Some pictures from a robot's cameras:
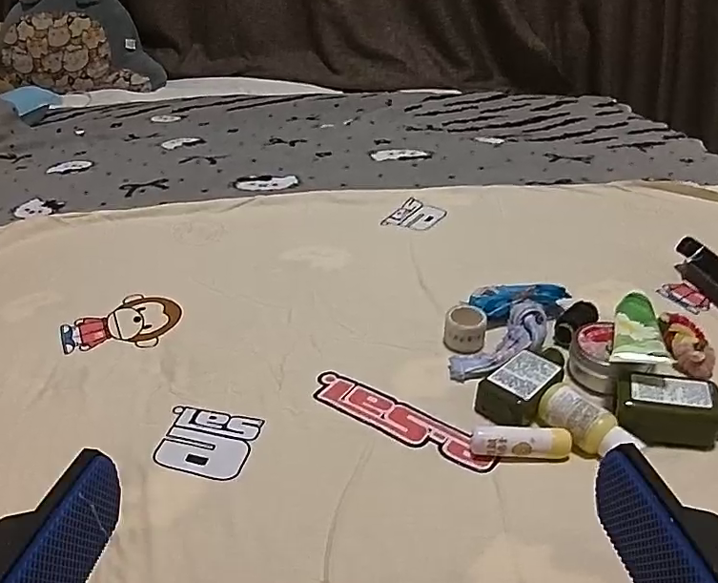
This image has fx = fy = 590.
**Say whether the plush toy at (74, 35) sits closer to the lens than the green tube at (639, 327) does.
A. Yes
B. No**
B. No

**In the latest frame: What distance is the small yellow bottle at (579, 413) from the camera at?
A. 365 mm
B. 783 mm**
A. 365 mm

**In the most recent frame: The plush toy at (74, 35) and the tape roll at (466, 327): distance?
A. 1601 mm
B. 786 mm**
A. 1601 mm

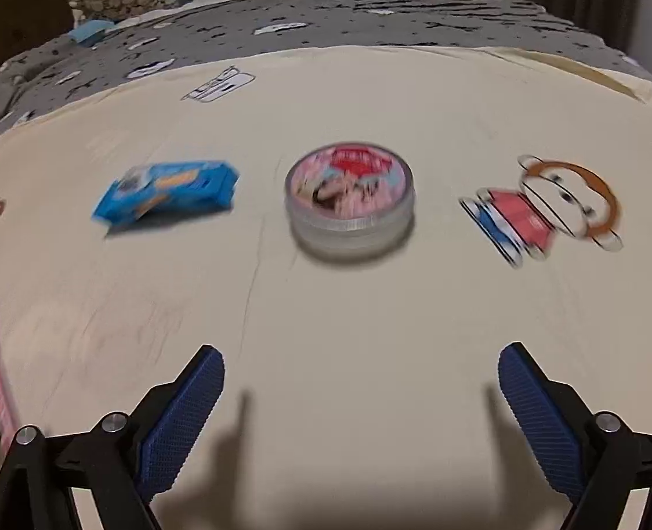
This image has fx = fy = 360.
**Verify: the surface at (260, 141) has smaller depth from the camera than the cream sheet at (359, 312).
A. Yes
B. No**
B. No

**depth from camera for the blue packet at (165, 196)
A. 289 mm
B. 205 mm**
B. 205 mm

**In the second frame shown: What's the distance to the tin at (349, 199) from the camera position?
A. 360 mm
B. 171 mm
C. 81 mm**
B. 171 mm

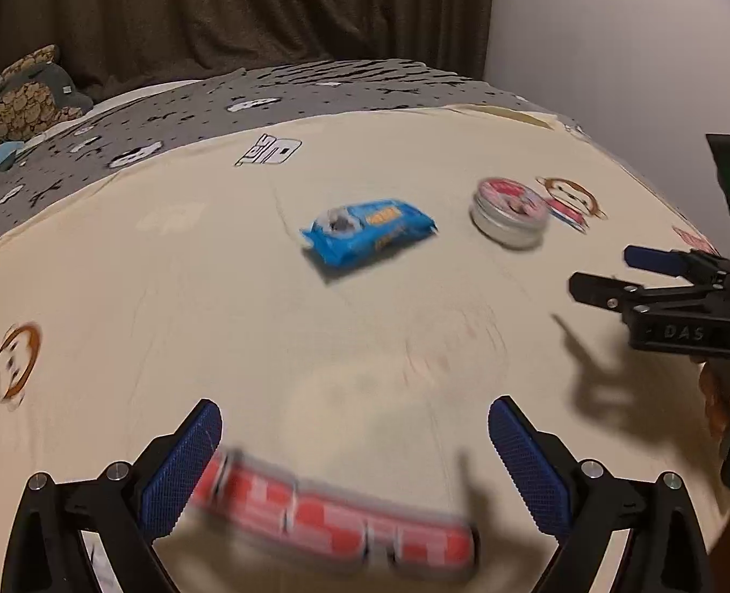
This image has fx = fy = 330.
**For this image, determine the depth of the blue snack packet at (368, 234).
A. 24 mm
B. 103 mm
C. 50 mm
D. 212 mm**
D. 212 mm

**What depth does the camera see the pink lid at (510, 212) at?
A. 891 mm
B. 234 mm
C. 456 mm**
B. 234 mm

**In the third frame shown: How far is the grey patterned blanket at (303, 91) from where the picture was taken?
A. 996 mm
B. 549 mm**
B. 549 mm

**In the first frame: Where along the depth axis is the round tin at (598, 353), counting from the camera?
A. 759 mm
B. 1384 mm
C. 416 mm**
C. 416 mm

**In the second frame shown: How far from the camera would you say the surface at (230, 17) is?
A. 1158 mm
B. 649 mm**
B. 649 mm

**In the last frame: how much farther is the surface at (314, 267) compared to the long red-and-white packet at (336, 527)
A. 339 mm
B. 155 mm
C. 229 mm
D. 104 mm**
D. 104 mm

